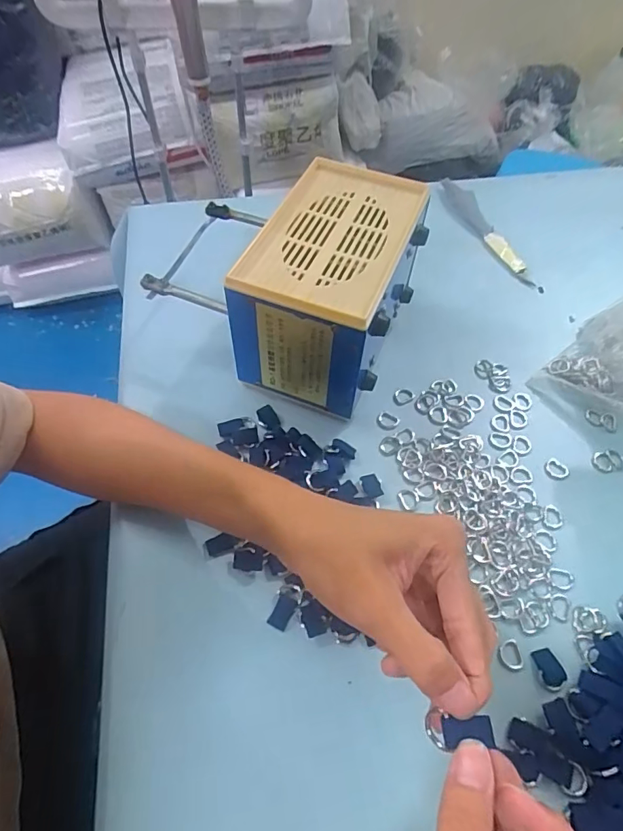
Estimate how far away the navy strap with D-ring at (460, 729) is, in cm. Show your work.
Edges: (425, 729), (494, 736)
True span ~ 3.1 cm
Span in pixels = sqrt((494 - 425)**2 + (736 - 729)**2) = 69 px
Focal length ~ 480 px
Depth = focal length * true span / span in pixels = 480 * 3.1 / 69 = 21.6 cm
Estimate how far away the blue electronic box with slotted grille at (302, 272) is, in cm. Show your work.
Edges: (143, 275), (376, 360)
True span ~ 21.8 cm
Span in pixels = sqrt((376 - 143)**2 + (360 - 275)**2) = 248 px
Depth = focal length * true span / span in pixels = 480 * 21.8 / 248 = 42.2 cm
